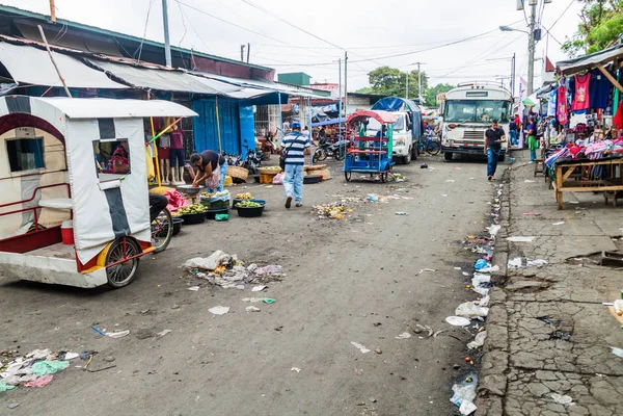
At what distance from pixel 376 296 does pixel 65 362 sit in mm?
3169

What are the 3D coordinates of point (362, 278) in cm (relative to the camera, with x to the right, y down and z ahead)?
(65, 88, 646)

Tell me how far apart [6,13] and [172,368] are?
1191 centimetres

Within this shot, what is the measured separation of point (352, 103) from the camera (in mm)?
43562

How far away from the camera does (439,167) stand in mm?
19875

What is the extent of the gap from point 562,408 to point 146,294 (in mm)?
4332

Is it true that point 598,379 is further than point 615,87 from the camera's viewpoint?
No

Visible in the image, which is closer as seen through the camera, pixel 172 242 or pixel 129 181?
pixel 129 181

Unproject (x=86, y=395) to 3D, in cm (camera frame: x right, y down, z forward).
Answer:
(-162, 135, 372)

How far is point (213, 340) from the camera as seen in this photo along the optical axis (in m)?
4.64

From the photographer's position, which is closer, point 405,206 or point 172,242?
point 172,242

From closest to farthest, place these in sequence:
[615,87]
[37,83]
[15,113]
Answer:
[15,113], [37,83], [615,87]

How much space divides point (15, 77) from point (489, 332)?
8.85 metres

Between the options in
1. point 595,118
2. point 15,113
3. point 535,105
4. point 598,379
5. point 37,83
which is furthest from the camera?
point 535,105

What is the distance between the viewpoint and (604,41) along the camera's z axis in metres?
17.4

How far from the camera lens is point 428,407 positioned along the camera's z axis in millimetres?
3602

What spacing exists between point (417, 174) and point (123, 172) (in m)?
13.3

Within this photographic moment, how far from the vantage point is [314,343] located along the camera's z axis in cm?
458

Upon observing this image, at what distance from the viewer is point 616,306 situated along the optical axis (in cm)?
390

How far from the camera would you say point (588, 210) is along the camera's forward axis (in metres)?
9.79

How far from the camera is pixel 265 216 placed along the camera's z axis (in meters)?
10.4

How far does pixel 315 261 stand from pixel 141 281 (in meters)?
2.32

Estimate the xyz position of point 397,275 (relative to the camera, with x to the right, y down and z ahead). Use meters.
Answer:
(1.10, 0.86, 6.59)
